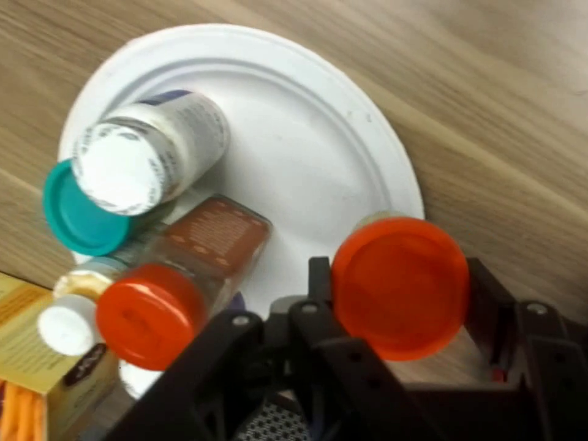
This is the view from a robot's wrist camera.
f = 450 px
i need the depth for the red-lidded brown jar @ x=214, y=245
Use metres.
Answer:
0.220 m
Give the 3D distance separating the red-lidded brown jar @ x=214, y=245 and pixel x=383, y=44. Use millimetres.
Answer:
133 mm
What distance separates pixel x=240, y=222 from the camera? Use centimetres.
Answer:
25.2 cm
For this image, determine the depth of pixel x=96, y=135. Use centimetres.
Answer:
18.4 cm
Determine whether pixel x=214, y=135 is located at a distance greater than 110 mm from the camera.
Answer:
Yes
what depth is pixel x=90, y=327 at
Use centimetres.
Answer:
21.0 cm
